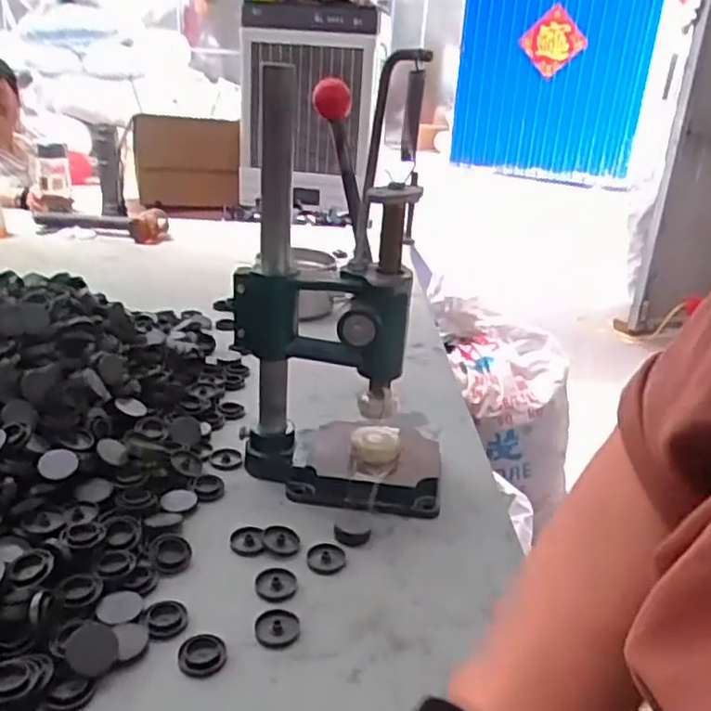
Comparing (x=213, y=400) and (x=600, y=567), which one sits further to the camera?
(x=213, y=400)

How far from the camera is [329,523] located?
0.616m

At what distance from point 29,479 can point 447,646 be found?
1.199 feet

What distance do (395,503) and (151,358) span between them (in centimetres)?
35.4

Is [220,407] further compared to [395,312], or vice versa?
[220,407]

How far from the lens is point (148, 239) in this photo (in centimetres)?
153.2

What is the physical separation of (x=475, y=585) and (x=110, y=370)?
0.435 metres

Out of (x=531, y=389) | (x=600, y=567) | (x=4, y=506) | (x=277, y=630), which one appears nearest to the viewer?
(x=600, y=567)

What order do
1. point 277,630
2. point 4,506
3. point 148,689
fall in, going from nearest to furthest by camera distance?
point 148,689, point 277,630, point 4,506

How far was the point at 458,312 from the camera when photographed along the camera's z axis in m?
1.626

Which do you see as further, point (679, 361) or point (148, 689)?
point (148, 689)

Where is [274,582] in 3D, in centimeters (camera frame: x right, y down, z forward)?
(-6.5, 18.1, 54.8)

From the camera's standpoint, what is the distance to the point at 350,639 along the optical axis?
50.3 centimetres

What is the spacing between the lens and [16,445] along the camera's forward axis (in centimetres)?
58.1

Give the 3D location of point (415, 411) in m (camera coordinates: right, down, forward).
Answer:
(0.074, 0.069, 0.847)

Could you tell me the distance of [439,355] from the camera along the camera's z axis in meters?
1.022

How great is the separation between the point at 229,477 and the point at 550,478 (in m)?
1.119

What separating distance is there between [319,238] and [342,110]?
1121 millimetres

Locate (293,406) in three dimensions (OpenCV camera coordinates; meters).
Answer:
(-0.078, 0.064, 0.868)

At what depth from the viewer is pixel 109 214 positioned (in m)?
1.576

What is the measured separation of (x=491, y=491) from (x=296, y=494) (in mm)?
208

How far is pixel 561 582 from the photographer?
262mm

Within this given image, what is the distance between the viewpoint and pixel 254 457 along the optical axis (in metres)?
0.703
